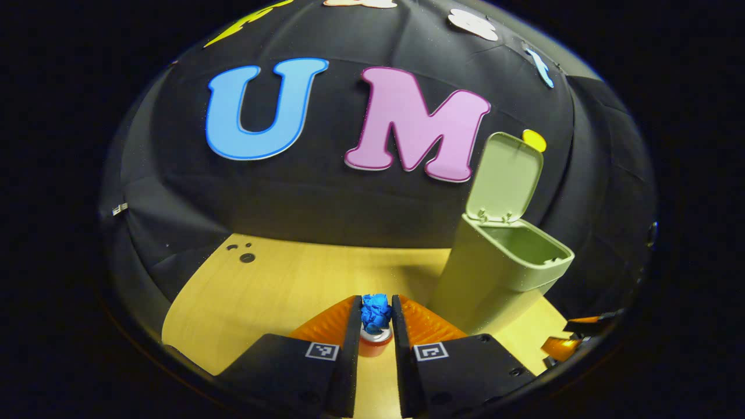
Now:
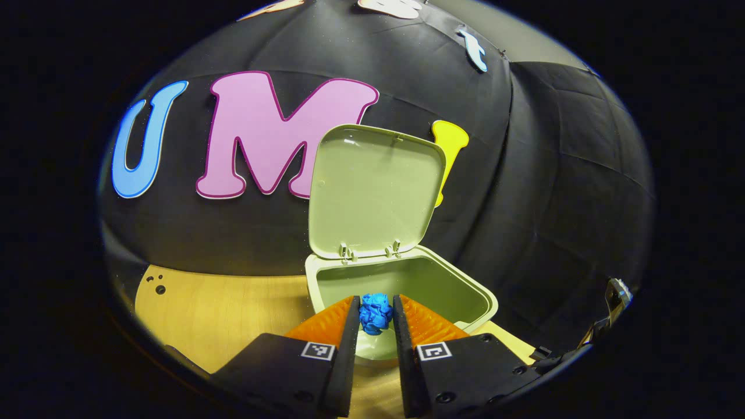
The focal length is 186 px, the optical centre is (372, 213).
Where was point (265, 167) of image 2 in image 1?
[412, 149]
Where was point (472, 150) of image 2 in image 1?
[547, 155]
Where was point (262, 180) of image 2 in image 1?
[407, 159]
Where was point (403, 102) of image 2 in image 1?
[503, 113]
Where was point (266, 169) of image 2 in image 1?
[412, 150]
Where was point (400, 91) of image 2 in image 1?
[501, 104]
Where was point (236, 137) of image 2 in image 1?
[391, 122]
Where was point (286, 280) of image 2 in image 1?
[386, 252]
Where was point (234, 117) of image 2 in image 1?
[389, 105]
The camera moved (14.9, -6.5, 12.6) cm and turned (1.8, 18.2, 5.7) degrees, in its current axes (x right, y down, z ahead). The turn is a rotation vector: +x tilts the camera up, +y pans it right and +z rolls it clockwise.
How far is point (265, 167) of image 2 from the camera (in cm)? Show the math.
Match in image 1: (412, 149)
Lens distortion: too large to triangulate
Estimated depth: about 31.0 cm
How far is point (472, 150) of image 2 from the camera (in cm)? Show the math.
Match in image 1: (547, 155)
Lens distortion: too large to triangulate
Estimated depth: about 43.7 cm
